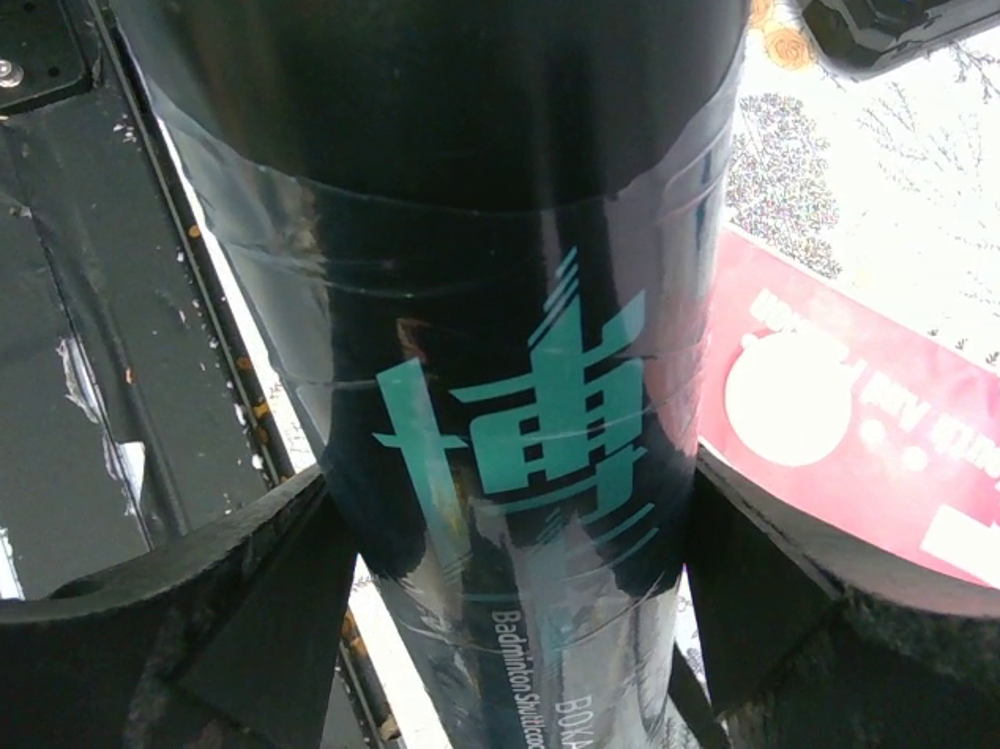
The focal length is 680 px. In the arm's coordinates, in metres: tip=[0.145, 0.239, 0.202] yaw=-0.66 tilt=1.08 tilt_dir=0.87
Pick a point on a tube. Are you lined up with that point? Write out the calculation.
Tube: pixel (453, 150)
Where the gripper would land if lowered vertically: (518, 462)
Gap right in the picture ≈ -0.012 m
Gap up in the picture ≈ 0.024 m
Picture right, in the arm's axes = (cos(yaw), sin(yaw)) = (cos(-0.66), sin(-0.66)) = (0.790, -0.613)
Picture up, in the arm's axes = (-sin(yaw), cos(yaw)) = (0.613, 0.790)
Move = gap right × picture right + gap up × picture up = -0.012 × (0.790, -0.613) + 0.024 × (0.613, 0.790) = (0.005, 0.026) m
Target = tip + move = (0.145, 0.239) + (0.005, 0.026) = (0.150, 0.265) m
Distance to move = √(0.005² + 0.026²) = 0.026 m
Lined up (within 0.02 m)? 0.026 ≥ 0.02, so no
